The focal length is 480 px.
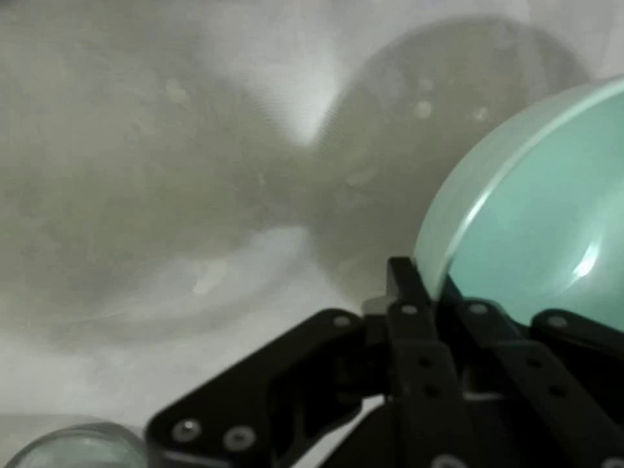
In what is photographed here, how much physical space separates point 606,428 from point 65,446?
25.6 centimetres

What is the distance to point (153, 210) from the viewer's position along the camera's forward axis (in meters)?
0.220

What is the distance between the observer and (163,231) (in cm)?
22.4

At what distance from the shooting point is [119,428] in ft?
0.843

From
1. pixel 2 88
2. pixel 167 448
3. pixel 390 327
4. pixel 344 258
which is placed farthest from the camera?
pixel 344 258

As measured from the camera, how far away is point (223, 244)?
22.9cm

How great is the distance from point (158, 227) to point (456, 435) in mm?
179

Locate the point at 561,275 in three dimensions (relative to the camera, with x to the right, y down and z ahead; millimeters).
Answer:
(114, 19, 212)

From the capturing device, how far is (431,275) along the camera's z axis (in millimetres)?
146

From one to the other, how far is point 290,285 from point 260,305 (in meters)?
0.019

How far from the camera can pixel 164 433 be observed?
0.084 metres

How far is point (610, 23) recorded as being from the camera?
0.710 feet

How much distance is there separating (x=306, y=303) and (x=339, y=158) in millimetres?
76

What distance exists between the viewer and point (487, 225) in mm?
192

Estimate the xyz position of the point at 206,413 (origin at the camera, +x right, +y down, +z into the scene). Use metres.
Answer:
(-0.020, 0.033, 0.089)

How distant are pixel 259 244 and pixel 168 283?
0.047 m

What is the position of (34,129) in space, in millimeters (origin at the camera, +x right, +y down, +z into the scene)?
(-114, -43, 202)

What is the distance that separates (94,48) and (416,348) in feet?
0.568

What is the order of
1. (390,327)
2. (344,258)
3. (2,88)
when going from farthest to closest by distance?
(344,258) → (2,88) → (390,327)

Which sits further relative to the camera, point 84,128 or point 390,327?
point 84,128

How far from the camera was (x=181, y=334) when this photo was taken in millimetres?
243

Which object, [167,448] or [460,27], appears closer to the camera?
[167,448]

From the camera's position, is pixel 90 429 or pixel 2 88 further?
pixel 90 429
